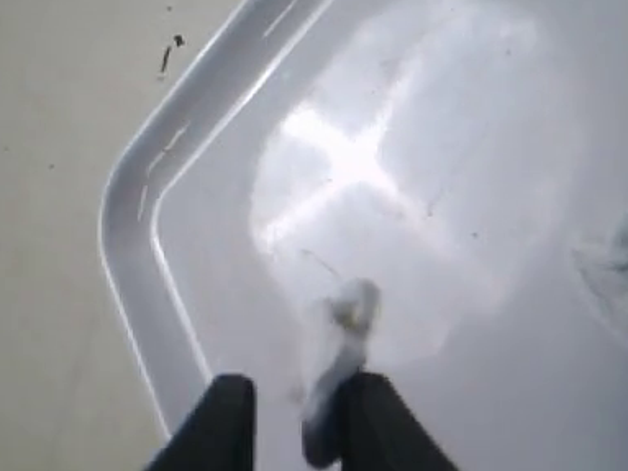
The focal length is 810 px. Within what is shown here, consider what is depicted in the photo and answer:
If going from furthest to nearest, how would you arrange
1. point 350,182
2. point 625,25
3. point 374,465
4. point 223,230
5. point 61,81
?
1. point 61,81
2. point 223,230
3. point 350,182
4. point 625,25
5. point 374,465

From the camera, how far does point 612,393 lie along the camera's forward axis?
0.508 ft

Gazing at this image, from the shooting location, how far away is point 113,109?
27.8 cm

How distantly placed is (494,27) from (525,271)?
0.180ft

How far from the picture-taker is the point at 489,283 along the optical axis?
0.174 metres

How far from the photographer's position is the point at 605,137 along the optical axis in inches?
6.30

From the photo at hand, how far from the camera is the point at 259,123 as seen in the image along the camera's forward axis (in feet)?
0.743

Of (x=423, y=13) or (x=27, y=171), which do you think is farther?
(x=27, y=171)

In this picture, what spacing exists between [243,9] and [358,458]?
0.156 metres

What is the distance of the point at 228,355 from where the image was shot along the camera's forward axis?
0.226 metres

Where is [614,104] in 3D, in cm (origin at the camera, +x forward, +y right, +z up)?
(15.9, 5.9, 2.6)

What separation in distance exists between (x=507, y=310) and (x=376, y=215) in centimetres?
4.1

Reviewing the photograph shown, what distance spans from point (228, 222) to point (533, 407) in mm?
103

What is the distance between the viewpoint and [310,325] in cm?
20.5

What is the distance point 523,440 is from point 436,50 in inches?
3.50

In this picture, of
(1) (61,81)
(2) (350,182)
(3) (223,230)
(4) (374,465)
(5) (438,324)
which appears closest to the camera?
(4) (374,465)

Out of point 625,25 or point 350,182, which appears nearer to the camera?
point 625,25

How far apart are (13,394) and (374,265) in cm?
17.3

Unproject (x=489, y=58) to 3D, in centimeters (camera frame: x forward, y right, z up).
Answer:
(17.9, 3.9, 3.9)

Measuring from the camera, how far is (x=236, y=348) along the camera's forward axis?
224mm

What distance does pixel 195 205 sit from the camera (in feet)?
0.793

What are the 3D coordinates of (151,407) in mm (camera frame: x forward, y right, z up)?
(248, -50, -53)

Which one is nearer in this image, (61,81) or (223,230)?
(223,230)
